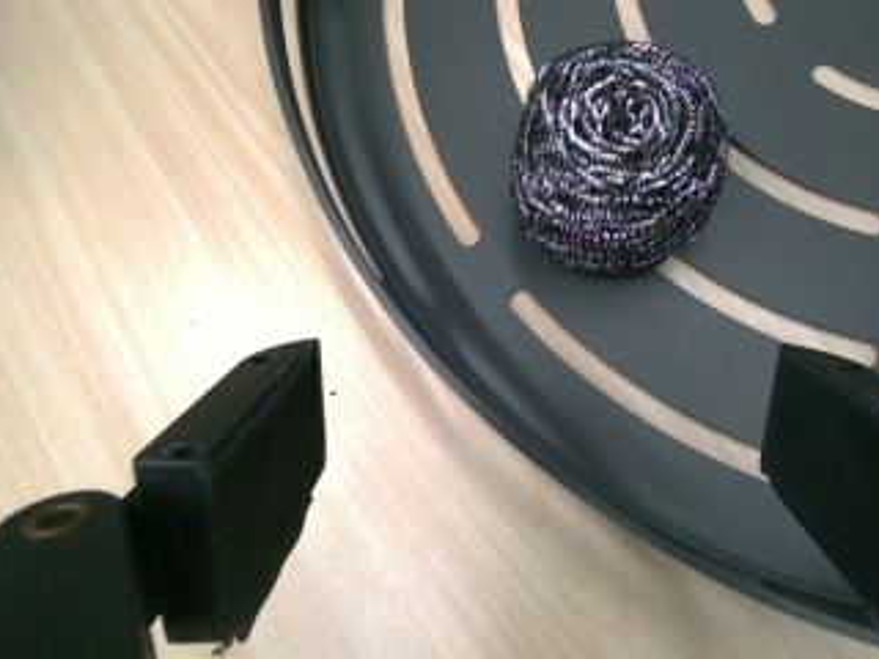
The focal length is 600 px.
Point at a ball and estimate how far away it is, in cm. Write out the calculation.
Pixel: (619, 155)
Edge pixels: (620, 42), (620, 273)
Span in pixels = 273 − 42 = 231 px
Real span ≈ 6.1 cm
Depth = focal length × real span / span in pixels = 600 × 6.1 / 231 = 15.8 cm
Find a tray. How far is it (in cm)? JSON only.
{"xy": [811, 177], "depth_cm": 18.3}
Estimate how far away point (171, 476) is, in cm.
6.2
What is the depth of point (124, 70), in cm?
22.2
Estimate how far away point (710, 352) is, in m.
0.179
